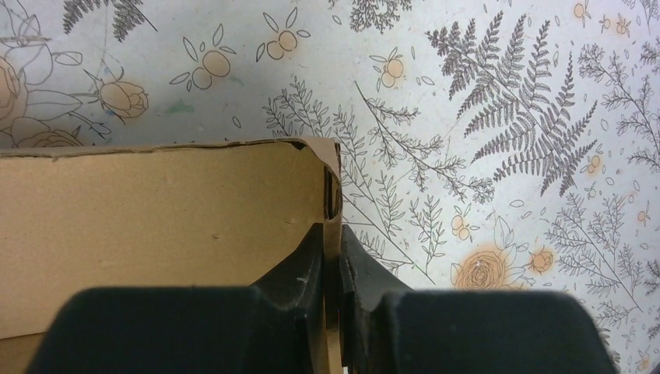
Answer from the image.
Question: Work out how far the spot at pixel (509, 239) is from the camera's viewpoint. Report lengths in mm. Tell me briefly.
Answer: The distance from the camera to the spot at pixel (509, 239) is 237 mm.

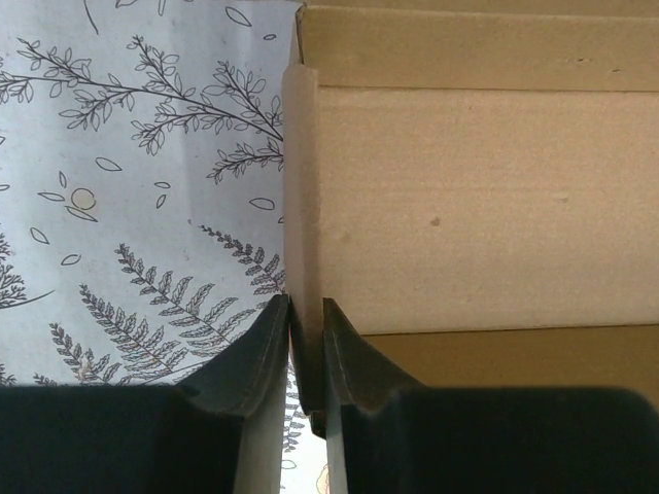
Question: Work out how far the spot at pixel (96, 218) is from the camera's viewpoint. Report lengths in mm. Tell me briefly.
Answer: The distance from the camera to the spot at pixel (96, 218) is 144 mm.

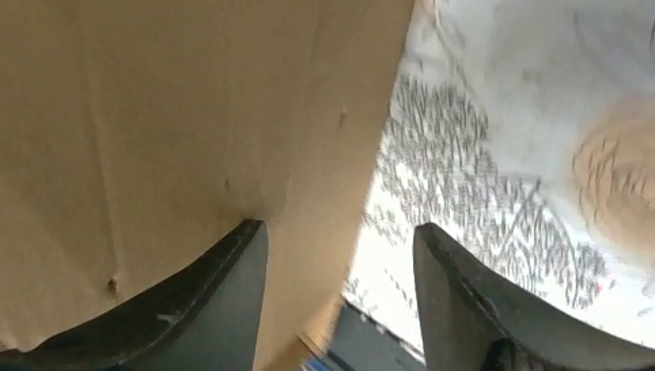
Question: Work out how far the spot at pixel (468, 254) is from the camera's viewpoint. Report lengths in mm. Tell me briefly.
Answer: The distance from the camera to the spot at pixel (468, 254) is 117 mm.

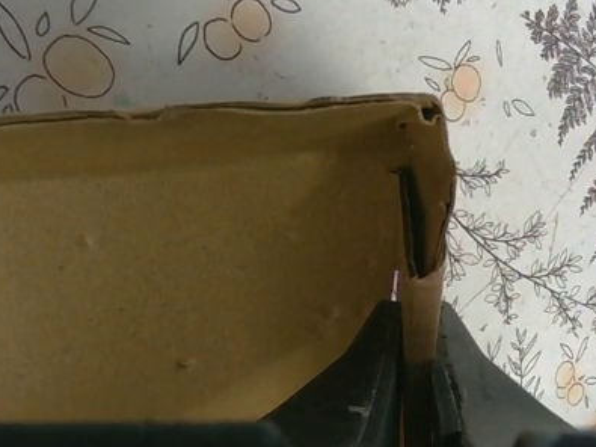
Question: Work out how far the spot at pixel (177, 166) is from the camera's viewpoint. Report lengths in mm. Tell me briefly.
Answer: The distance from the camera to the spot at pixel (177, 166) is 137 mm.

